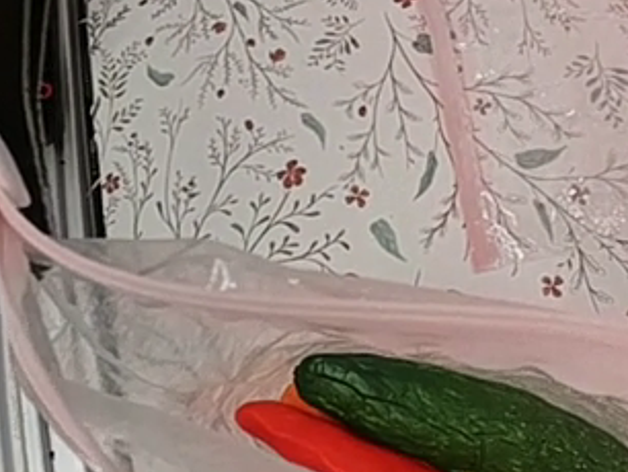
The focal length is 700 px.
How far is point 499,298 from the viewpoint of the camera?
398 millimetres

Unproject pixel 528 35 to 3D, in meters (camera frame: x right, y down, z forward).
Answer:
(0.152, -0.138, 0.463)

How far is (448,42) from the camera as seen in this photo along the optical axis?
470 millimetres

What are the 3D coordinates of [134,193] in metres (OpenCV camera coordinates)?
(-0.122, -0.028, 0.467)

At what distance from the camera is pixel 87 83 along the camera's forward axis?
20.24 inches

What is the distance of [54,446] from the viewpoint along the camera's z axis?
15.98 inches

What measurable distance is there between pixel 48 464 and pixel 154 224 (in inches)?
6.78

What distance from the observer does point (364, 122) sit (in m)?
0.46

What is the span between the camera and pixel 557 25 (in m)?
0.46

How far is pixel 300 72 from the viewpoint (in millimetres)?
482

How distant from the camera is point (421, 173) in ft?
1.43

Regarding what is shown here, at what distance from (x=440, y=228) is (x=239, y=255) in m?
0.12

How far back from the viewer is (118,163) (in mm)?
478

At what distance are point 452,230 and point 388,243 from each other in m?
0.04

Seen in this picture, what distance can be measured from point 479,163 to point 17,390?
333mm

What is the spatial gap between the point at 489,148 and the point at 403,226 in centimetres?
7.7

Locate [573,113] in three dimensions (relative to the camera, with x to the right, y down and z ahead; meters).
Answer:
(0.171, -0.078, 0.435)
